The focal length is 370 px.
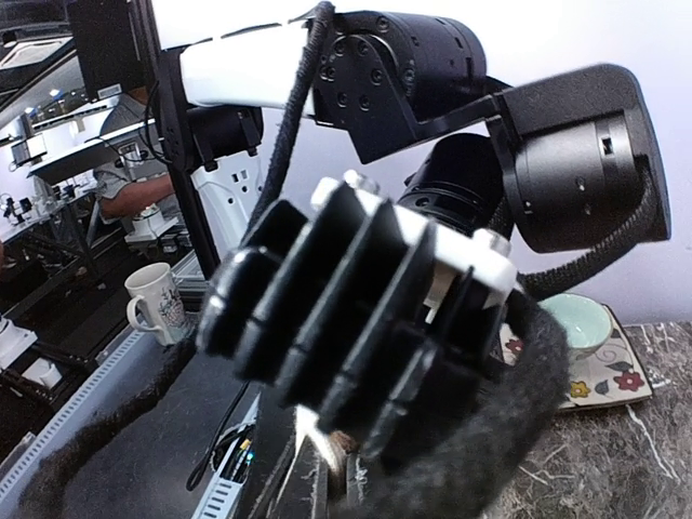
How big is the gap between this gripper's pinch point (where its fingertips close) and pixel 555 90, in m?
0.134

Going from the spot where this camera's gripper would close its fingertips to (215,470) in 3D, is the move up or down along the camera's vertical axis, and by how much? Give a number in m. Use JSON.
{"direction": "down", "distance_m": 0.211}

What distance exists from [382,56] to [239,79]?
138 mm

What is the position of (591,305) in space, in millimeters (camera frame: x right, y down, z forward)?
(367, 65, 442)

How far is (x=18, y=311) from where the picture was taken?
2.209 m

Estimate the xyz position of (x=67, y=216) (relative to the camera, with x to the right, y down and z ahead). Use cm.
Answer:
(-240.4, -38.8, 270.9)

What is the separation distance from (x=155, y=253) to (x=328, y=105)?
3.914 feet

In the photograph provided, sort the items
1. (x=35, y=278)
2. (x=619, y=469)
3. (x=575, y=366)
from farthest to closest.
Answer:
1. (x=35, y=278)
2. (x=575, y=366)
3. (x=619, y=469)

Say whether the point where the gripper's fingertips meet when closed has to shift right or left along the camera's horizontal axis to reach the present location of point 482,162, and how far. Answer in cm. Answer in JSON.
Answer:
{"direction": "right", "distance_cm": 6.7}

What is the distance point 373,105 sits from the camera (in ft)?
0.472

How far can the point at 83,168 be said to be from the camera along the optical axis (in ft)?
2.340

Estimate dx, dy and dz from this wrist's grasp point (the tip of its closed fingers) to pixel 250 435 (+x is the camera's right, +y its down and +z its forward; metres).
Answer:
(-0.113, 0.179, 0.350)

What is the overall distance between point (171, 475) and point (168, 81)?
455 millimetres

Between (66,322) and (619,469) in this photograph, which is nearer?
(619,469)

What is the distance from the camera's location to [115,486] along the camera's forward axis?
1.220ft

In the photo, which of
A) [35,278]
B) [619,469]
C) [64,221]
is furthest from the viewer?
[64,221]

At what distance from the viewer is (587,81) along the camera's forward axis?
9.3 centimetres

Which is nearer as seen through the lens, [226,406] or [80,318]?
[226,406]

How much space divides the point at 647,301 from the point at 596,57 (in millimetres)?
409

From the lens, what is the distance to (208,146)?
1.026 ft

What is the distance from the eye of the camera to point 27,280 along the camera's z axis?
2421mm

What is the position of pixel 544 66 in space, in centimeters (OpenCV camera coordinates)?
(27.3, -25.3, 38.6)

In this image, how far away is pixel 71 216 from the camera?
2739 mm

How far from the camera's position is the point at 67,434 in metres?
0.455

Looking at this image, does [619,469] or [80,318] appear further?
[80,318]

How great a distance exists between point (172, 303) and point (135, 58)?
521 millimetres
